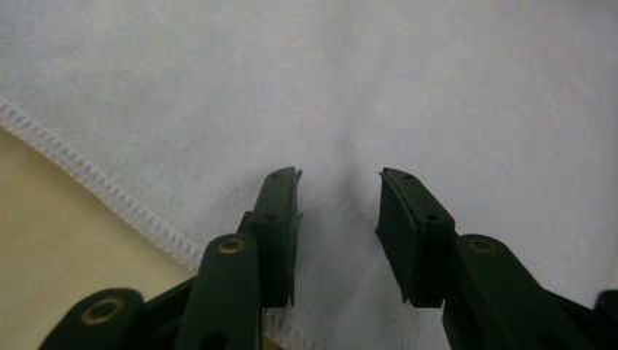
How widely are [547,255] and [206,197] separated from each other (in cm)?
16.0

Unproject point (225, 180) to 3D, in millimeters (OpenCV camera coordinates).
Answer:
(-32, 2, 119)

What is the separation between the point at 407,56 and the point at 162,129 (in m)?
0.145

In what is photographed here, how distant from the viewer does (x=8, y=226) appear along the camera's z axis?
0.118 meters

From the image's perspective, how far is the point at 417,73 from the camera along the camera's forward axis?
0.612 feet

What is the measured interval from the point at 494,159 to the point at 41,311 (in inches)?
8.42

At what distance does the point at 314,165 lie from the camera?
0.139 metres

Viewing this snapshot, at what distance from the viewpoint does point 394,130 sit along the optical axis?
16.6 centimetres

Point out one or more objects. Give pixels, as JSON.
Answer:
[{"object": "stitched hem", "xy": [94, 187]}]

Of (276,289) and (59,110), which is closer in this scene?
(276,289)

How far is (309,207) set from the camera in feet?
0.416

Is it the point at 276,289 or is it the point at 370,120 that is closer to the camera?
the point at 276,289

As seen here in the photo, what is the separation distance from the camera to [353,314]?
0.104m

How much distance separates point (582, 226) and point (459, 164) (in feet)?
0.233

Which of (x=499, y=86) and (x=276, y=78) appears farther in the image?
(x=499, y=86)

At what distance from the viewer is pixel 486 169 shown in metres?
0.169

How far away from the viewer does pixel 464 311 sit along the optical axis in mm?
65

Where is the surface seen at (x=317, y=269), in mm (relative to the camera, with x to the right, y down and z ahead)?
(3, 33, 113)
